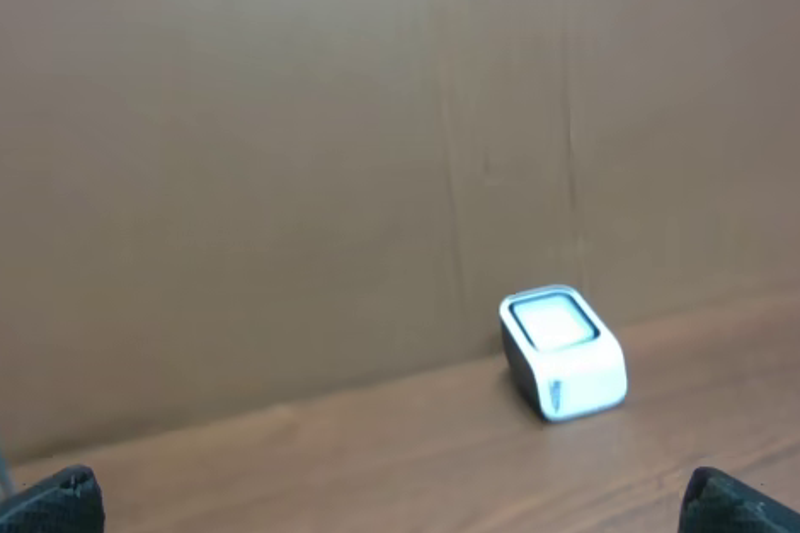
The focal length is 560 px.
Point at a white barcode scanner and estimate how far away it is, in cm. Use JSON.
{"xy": [562, 349], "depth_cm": 53.2}
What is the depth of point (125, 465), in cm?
60.3
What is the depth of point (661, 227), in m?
0.668
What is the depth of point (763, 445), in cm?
45.1
